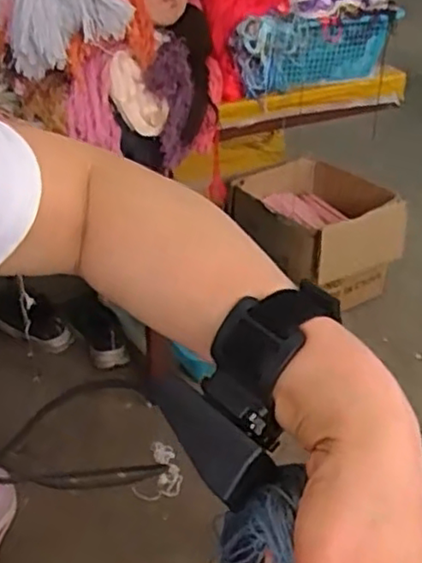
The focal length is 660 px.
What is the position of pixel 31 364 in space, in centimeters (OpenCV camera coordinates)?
(-44.4, 20.5, 159.1)

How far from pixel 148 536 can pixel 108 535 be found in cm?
7.5

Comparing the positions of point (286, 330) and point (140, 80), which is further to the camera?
point (140, 80)

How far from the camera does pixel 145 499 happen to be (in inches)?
49.41

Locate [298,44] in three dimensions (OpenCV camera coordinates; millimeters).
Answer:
(148, -405, 1146)

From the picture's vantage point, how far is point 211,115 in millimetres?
1075

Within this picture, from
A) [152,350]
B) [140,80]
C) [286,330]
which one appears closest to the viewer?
[286,330]

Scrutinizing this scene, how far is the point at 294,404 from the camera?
0.279 m

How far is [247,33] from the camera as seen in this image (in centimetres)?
111.1

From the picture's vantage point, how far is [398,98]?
1.267m

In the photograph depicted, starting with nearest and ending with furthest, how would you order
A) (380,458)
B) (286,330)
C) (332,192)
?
(380,458), (286,330), (332,192)

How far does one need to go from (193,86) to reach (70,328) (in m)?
0.778

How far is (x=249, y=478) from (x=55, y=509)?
104.8 centimetres

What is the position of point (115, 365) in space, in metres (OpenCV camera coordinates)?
(-0.227, 0.199, 1.539)

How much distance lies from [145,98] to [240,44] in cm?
21.5

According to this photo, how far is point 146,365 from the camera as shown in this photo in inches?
60.76

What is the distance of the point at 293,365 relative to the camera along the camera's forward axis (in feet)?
0.902

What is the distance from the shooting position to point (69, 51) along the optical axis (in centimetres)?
100.5

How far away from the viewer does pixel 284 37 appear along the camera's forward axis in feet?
3.688

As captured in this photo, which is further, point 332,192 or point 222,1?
point 332,192

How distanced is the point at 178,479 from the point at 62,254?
1042mm

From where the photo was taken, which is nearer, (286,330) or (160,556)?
(286,330)

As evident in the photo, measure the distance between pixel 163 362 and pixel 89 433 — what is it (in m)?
0.238
